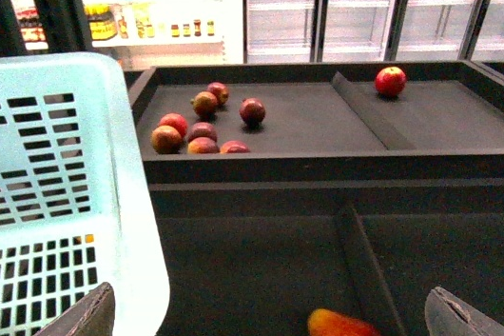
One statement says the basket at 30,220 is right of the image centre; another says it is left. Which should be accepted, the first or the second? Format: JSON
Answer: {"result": "the second"}
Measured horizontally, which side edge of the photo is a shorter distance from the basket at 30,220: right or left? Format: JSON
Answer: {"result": "left"}
